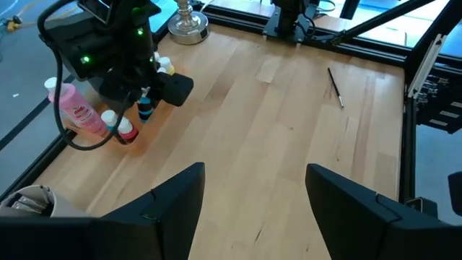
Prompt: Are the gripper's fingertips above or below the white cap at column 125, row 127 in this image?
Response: In the image, the gripper's fingertips are below the white cap at column 125, row 127.

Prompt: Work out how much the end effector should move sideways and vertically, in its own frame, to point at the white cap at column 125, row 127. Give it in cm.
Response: Go 22.0 centimeters to the left and 9.0 centimeters down.

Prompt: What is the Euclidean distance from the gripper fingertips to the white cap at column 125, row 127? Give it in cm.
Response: Estimated at 40.8 centimeters.

